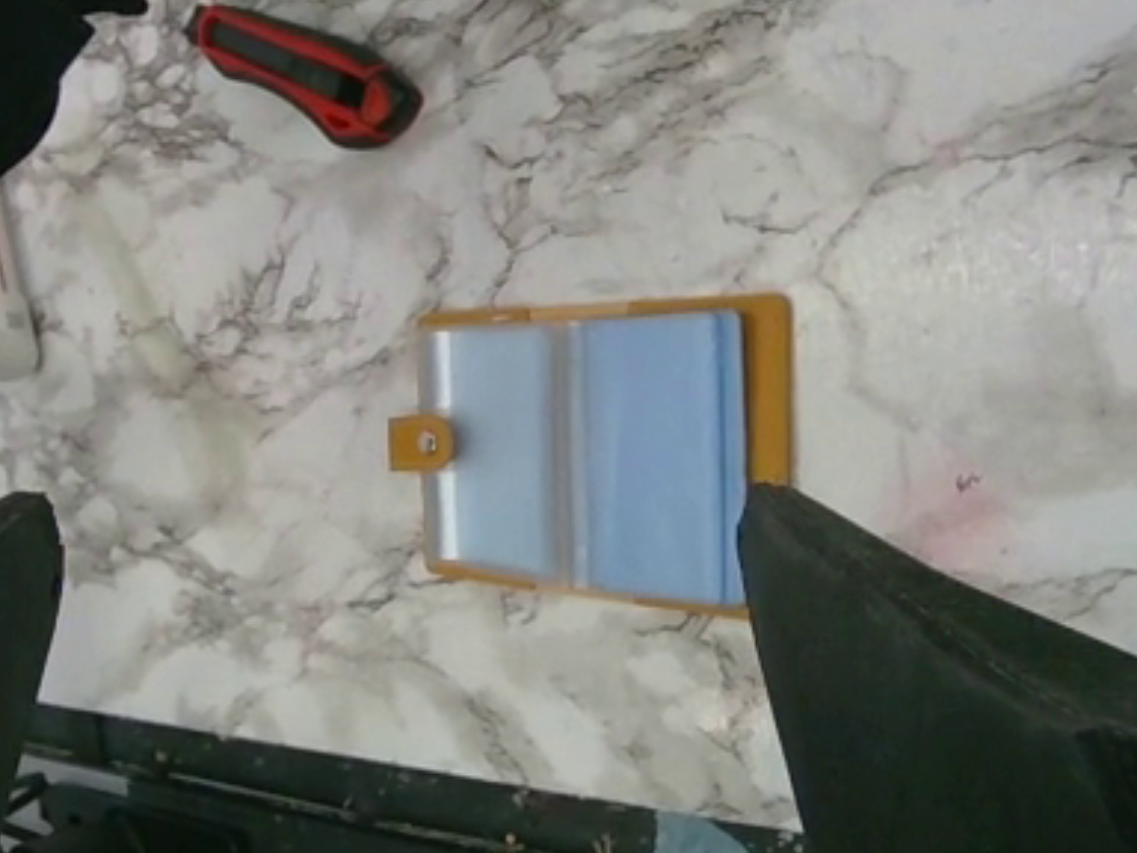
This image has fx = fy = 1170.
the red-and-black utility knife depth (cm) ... 48.1
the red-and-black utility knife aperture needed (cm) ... 3.4
